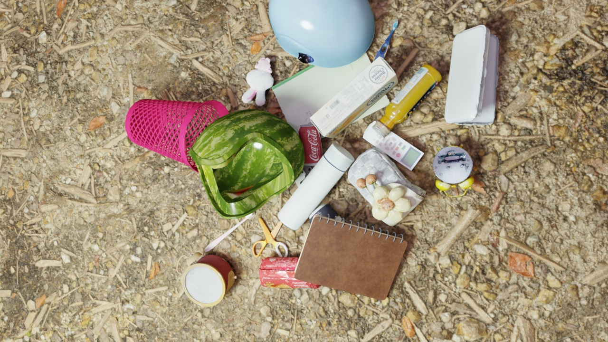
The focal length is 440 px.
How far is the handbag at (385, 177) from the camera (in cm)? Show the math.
Edge pixels: (356, 157), (412, 210)
Real span ≈ 17.2 cm
Span in the image = sqrt((412 - 356)^2 + (210 - 157)^2) = 77 px
Distance from the camera = focal length * real span / span in the image = 440 * 17.2 / 77 = 98.3 cm
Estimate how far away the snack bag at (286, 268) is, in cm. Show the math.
Edge pixels: (261, 284), (319, 285)
Real span ≈ 14.2 cm
Span in the image = sqrt((319 - 261)^2 + (285 - 284)^2) = 58 px
Distance from the camera = focal length * real span / span in the image = 440 * 14.2 / 58 = 107.7 cm
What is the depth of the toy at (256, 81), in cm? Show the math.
Edge pixels: (266, 57), (257, 105)
Real span ≈ 12.6 cm
Span in the image = sqrt((266 - 257)^2 + (105 - 57)^2) = 49 px
Distance from the camera = focal length * real span / span in the image = 440 * 12.6 / 49 = 113.1 cm
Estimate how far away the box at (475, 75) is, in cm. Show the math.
Edge pixels: (477, 25), (468, 125)
Real span ≈ 22.2 cm
Span in the image = sqrt((477 - 468)^2 + (125 - 25)^2) = 100 px
Distance from the camera = focal length * real span / span in the image = 440 * 22.2 / 100 = 97.7 cm
